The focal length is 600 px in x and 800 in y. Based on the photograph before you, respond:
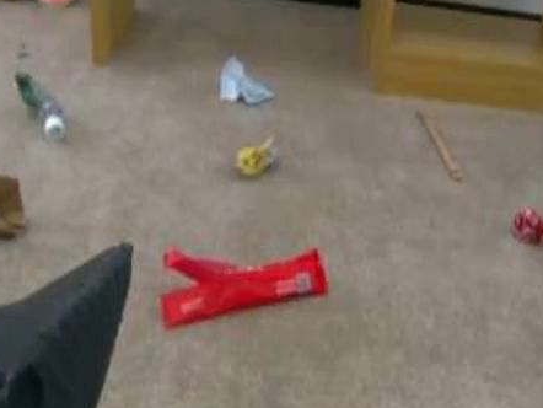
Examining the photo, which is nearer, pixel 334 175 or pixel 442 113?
pixel 334 175

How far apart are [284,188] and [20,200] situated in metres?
0.44

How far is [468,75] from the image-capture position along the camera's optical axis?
4.776 feet

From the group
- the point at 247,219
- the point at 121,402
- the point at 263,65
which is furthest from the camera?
the point at 263,65

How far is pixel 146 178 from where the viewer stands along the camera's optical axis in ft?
3.56

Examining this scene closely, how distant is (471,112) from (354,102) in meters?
0.29

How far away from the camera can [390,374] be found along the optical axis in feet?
2.50

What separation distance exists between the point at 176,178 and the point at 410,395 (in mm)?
541

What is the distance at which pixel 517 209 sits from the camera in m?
1.11

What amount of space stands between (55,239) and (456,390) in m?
0.61

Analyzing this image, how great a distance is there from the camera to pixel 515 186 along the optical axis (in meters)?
1.18

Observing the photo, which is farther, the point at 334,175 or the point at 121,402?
the point at 334,175

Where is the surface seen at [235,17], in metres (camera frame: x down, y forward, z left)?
(-0.410, 1.836, 0.103)

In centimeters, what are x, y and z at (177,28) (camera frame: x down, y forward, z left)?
(-35.6, 170.9, 25.3)

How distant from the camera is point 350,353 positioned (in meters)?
0.79

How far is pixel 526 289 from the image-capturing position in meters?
0.92

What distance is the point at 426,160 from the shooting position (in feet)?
4.06

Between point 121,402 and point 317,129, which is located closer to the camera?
point 121,402

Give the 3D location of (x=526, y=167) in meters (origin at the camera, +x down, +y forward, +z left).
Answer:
(-0.058, 1.247, -0.544)

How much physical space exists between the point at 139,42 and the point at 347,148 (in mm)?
644

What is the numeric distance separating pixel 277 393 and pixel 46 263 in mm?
384

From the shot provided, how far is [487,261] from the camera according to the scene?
0.97 metres

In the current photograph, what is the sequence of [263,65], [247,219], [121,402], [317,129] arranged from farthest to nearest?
[263,65] > [317,129] > [247,219] > [121,402]
